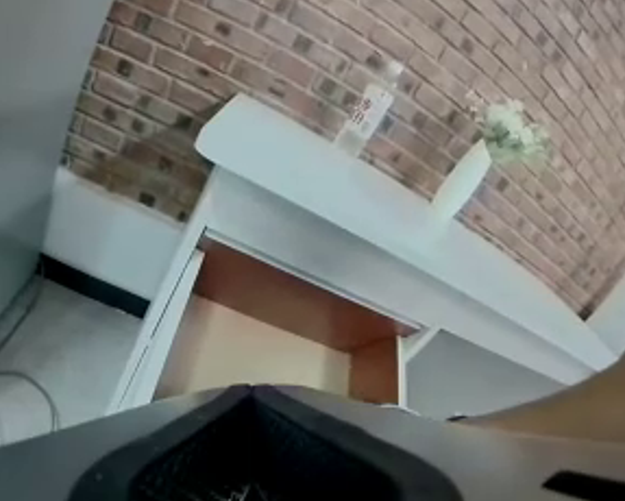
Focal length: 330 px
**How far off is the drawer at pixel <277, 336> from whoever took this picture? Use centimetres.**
around 43.7 cm

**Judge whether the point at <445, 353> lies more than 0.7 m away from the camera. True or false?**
false

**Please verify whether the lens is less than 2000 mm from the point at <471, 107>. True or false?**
true

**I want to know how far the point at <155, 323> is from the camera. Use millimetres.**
around 323 mm

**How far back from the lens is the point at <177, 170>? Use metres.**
around 0.762 m

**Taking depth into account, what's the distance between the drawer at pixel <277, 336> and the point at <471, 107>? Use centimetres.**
around 78.7 cm

